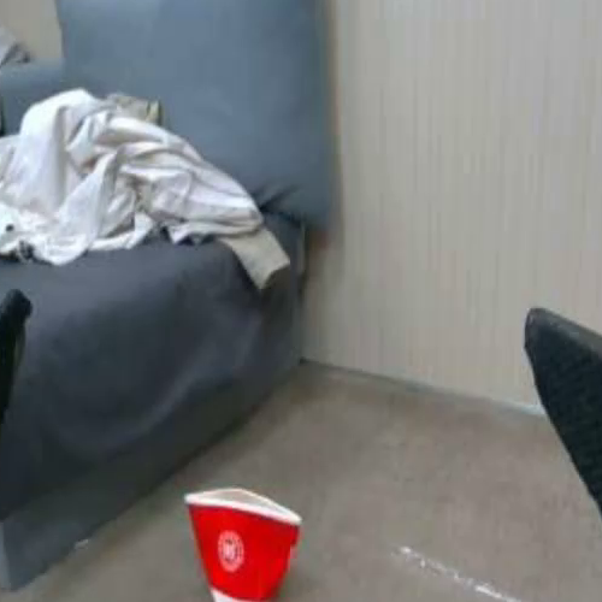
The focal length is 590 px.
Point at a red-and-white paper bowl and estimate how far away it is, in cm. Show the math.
Location: (243, 548)
Edges: (200, 561), (300, 535)
Apparent size = √((300 - 200)² + (561 - 535)²) = 103 px
Physical size ≈ 13.0 cm
Depth = focal length × physical size / apparent size = 590 × 13.0 / 103 = 74.5 cm
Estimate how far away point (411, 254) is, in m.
1.127
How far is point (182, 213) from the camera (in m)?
1.021
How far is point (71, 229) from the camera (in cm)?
102.7
